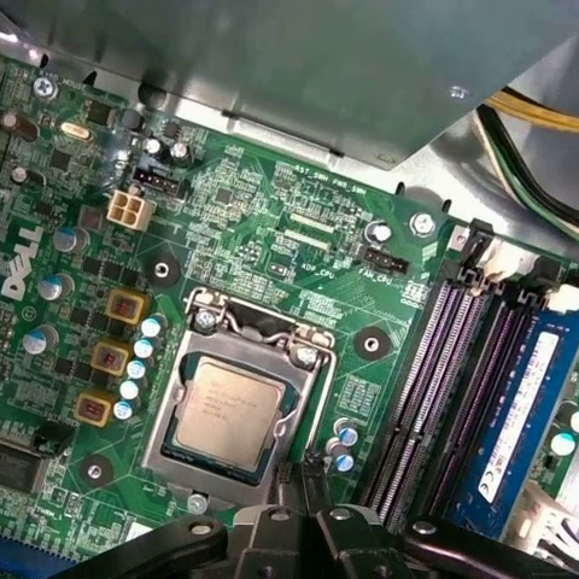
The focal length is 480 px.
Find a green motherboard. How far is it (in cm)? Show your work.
Location: (256, 226)
Endpoints: (66, 557), (215, 132)
Size in pixels = sqrt((215 - 66)**2 + (557 - 132)**2) = 450 px
Real size ~ 15.8 cm
Distance = focal length * real size / size in pixels = 480 * 15.8 / 450 = 16.9 cm
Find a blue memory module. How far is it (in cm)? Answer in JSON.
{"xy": [514, 434], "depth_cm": 14.2}
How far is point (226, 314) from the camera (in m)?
0.158
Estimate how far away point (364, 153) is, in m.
0.156
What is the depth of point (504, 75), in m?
0.079
